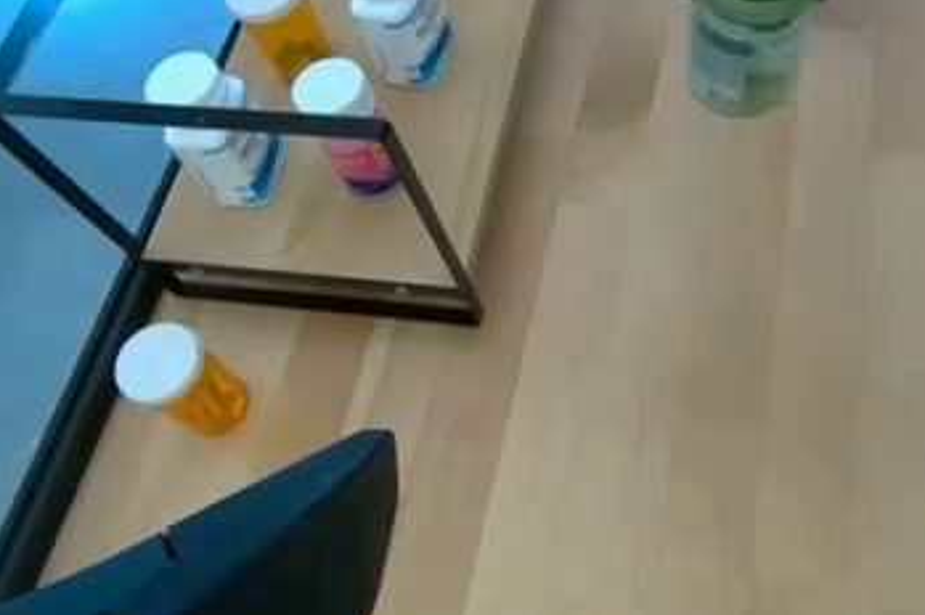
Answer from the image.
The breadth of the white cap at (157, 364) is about 46 mm.
